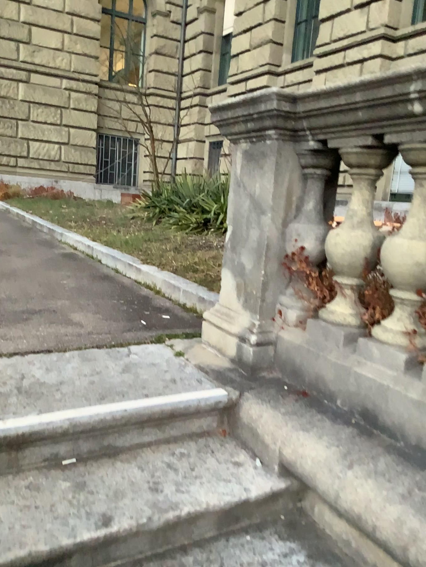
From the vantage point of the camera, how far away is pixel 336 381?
1.67 metres

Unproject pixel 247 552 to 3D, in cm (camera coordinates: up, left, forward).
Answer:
(-77, -10, 143)

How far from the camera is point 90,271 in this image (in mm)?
3898

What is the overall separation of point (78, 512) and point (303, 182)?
4.49 ft

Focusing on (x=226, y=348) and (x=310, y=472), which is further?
(x=226, y=348)

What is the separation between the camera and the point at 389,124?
1.47 metres

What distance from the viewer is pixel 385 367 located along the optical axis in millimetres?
1524

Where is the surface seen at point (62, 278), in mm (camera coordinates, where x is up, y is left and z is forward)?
(35, 1077, 3535)

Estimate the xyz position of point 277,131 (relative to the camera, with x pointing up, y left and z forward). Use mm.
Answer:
(572, -242, 1858)

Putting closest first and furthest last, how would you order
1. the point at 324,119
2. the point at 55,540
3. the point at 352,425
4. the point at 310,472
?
the point at 55,540
the point at 310,472
the point at 352,425
the point at 324,119

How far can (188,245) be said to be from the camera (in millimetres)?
4443

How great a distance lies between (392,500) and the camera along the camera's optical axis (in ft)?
3.97

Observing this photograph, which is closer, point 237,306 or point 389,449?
point 389,449

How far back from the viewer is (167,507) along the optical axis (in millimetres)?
1366

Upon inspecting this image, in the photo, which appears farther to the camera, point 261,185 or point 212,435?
point 261,185

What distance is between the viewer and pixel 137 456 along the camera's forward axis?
1.58 metres

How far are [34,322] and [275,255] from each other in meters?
1.24

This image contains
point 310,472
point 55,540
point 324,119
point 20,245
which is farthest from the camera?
point 20,245

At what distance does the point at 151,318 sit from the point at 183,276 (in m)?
0.84

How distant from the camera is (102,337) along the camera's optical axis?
7.50 ft

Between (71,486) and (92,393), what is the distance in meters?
0.35

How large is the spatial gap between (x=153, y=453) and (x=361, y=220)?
41.8 inches

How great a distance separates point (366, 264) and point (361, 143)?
0.40 meters
